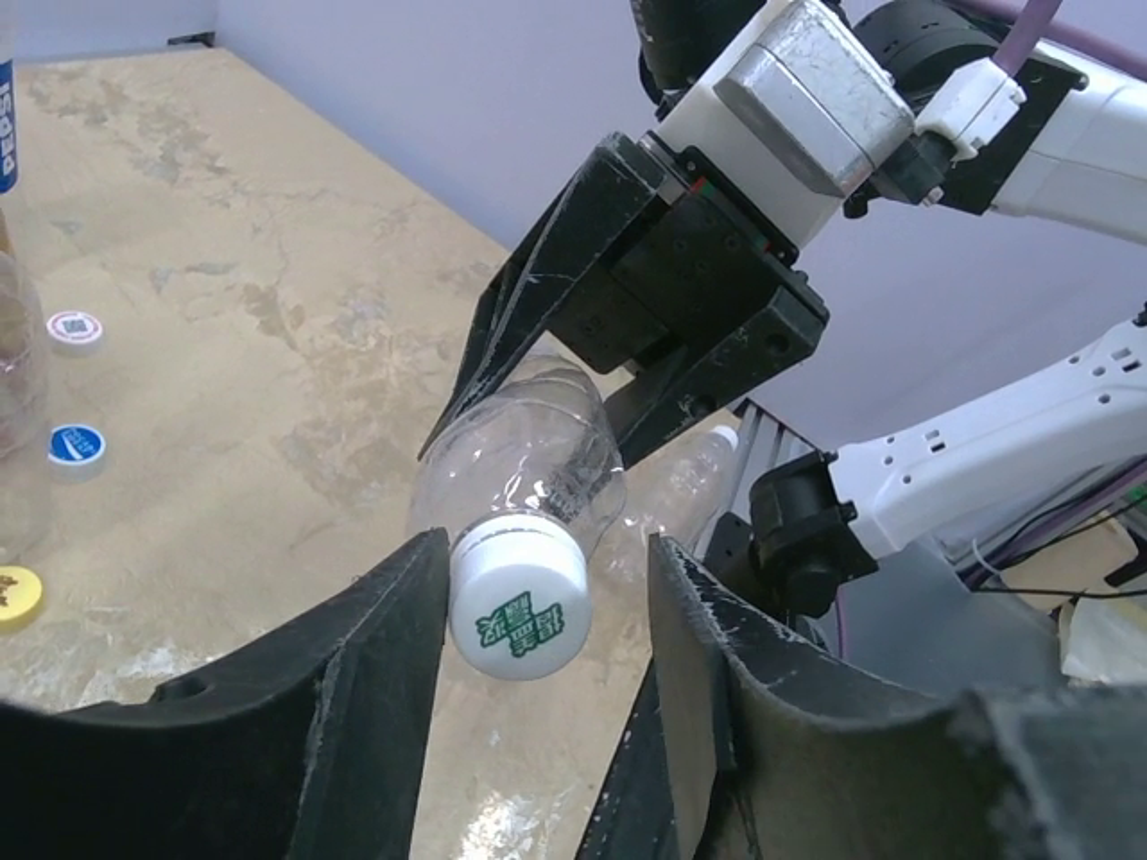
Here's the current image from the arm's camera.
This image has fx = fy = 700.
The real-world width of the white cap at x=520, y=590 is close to 2.8 centimetres.
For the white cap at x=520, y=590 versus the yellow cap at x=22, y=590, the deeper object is the yellow cap.
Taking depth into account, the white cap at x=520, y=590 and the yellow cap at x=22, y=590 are 32.2 centimetres apart.
